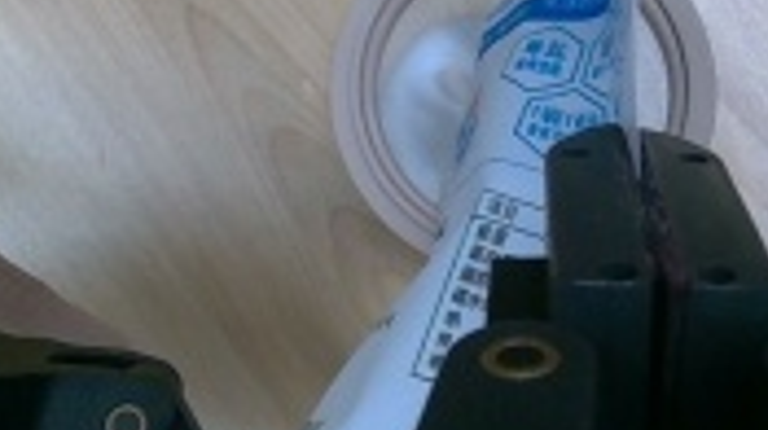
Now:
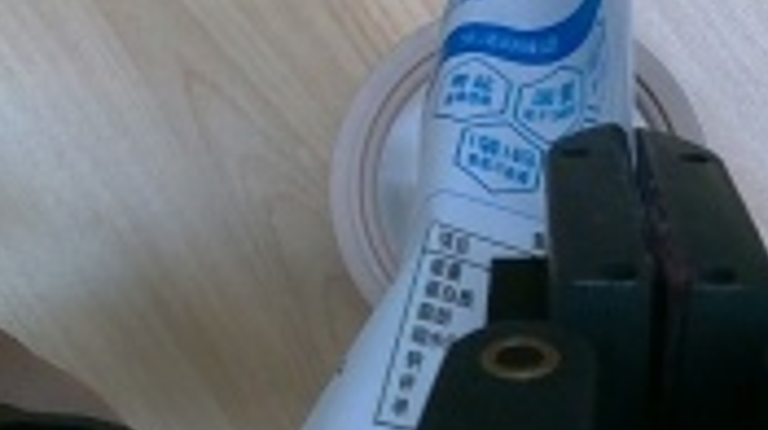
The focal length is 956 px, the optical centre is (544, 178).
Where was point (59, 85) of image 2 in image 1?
[61, 23]
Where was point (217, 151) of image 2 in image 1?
[220, 86]
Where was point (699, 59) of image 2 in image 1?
out of view
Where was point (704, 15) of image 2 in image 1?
out of view
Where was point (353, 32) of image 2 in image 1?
out of view
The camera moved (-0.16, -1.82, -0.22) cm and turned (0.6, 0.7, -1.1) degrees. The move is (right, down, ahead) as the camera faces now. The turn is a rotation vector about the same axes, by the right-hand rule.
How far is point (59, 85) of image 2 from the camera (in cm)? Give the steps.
In image 1: (61, 23)
Lens distortion: small
With the camera's turn undone = (61, 23) rotated by (-0.6, -0.7, 1.1) degrees = (50, 23)
Parallax in y = 23 - 85 = -62 px
Pixels from centre = 23 - 178 = -155 px
Depth = (focal length * move down - pixels from centre * move ahead) / parallax = (956 * (-1.82) - (-155) * (-0.22)) / (-62) = (-1739.92 - 34.1) / (-62) = -1774.02 / (-62) = 28.6 cm
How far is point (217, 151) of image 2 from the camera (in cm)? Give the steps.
In image 1: (220, 86)
Lens distortion: small
With the camera's turn undone = (220, 86) rotated by (-0.6, -0.7, 1.1) degrees = (209, 89)
Parallax in y = 89 - 151 = -62 px
Pixels from centre = 89 - 178 = -89 px
Depth = (focal length * move down - pixels from centre * move ahead) / parallax = (956 * (-1.82) - (-89) * (-0.22)) / (-62) = (-1739.92 - 19.58) / (-62) = -1759.5 / (-62) = 28.4 cm
